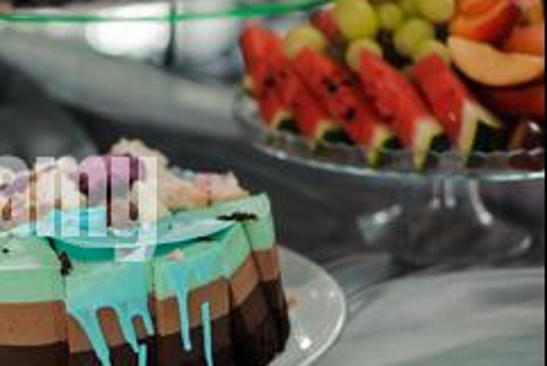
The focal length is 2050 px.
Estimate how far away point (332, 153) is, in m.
1.142
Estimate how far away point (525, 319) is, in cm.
106.4
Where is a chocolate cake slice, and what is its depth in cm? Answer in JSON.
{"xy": [17, 330], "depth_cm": 90.4}
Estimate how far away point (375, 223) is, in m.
1.180
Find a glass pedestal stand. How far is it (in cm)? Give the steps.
Position in the image: (443, 226)
Opposite edges: (359, 219), (529, 233)
Size in the image = sqrt((529 - 359)^2 + (233 - 219)^2) = 171 px
Real size ≈ 9.8 cm
Distance = focal length * real size / size in the image = 2050 * 9.8 / 171 = 117.5 cm
